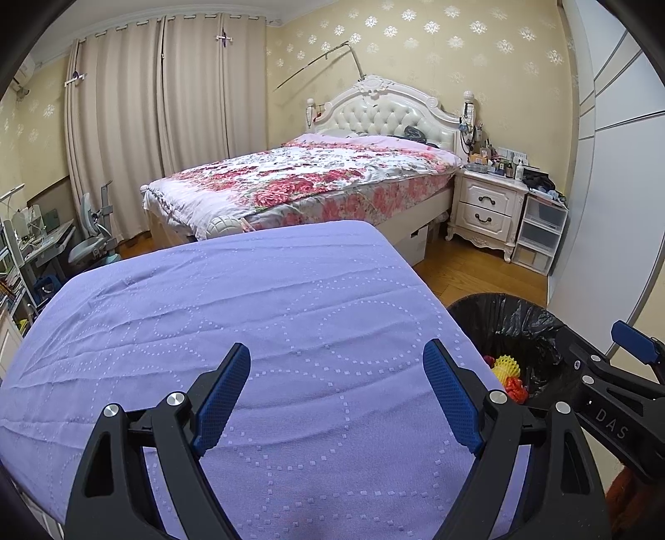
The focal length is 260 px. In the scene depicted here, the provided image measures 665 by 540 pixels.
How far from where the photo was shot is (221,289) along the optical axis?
0.318 m

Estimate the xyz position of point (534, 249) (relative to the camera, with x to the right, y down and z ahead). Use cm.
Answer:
(138.4, -20.8, 137.0)

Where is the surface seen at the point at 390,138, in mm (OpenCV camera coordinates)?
(429, -1100, 1744)

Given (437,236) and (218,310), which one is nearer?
(218,310)

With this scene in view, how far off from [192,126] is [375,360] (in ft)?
9.828

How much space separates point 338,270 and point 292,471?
9.99 inches

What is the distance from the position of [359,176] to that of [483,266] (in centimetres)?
110.1

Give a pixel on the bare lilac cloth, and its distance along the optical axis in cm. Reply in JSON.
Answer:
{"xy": [249, 312], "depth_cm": 27.8}

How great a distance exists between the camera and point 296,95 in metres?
2.566

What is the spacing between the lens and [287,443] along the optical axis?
15.5 cm

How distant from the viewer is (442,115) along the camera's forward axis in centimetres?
165.1

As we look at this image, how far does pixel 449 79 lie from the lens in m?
1.485

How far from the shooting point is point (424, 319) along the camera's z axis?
25.4 cm

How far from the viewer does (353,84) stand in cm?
206.2

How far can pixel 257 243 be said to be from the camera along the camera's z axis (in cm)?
42.5

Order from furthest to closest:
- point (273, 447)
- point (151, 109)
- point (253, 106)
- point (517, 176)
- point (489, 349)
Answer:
1. point (253, 106)
2. point (151, 109)
3. point (517, 176)
4. point (489, 349)
5. point (273, 447)

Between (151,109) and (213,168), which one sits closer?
(213,168)

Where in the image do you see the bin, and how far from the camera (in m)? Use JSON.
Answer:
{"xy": [511, 328], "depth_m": 0.366}

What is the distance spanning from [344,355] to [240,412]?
0.345 feet
